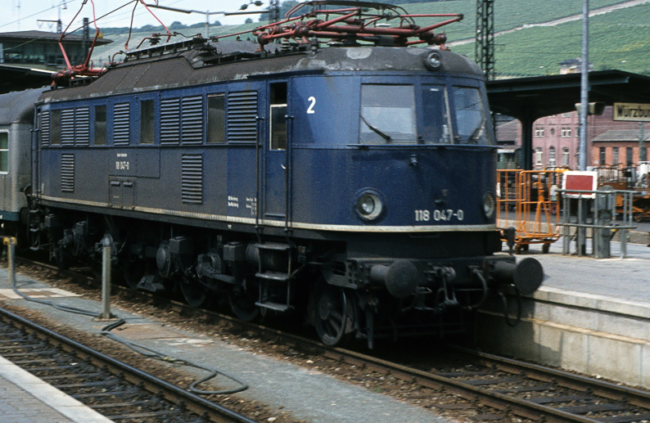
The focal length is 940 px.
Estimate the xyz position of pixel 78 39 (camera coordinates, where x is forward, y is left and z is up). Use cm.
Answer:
(6182, 1619, 1132)

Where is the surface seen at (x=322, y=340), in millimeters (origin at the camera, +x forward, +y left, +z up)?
(11344, 25, -1555)

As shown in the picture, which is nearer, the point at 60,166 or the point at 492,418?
the point at 492,418

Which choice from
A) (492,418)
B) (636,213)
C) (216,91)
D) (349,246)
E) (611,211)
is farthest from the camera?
(636,213)

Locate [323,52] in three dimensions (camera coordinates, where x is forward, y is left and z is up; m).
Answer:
(10.83, 0.01, 1.83)

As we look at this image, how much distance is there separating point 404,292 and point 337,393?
1.26 m

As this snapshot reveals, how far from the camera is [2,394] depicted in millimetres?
8492

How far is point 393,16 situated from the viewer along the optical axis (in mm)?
12205

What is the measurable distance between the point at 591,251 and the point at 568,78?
10.3m

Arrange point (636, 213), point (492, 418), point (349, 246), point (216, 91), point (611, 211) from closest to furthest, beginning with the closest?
point (492, 418)
point (349, 246)
point (216, 91)
point (611, 211)
point (636, 213)

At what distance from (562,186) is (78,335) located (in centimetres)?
919

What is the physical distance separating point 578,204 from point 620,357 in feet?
22.9

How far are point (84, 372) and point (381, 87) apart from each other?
181 inches

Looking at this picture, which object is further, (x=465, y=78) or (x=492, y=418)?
(x=465, y=78)

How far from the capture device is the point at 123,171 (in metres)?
14.9

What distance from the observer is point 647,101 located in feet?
97.8

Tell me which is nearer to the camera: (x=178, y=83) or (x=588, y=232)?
(x=178, y=83)

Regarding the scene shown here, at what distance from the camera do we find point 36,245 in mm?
19322

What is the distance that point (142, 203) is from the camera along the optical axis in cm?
1441

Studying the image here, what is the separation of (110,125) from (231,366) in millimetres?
6030

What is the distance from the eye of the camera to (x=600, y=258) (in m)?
15.9

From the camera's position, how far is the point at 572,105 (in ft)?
110

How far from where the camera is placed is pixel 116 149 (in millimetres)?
15080
